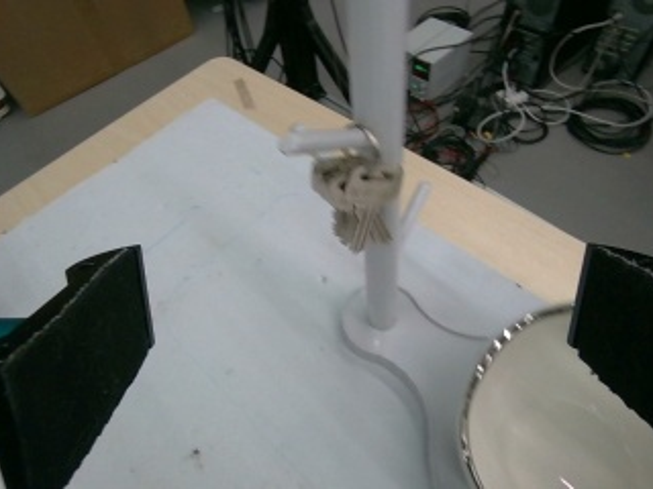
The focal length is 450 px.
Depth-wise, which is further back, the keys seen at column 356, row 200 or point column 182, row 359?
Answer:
point column 182, row 359
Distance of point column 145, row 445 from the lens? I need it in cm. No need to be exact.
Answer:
30 centimetres
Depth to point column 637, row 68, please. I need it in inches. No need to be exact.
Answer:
54 inches
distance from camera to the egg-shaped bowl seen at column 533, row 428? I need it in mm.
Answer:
268 millimetres
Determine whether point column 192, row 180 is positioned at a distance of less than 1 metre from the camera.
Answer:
yes
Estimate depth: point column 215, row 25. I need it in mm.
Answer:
1989 millimetres
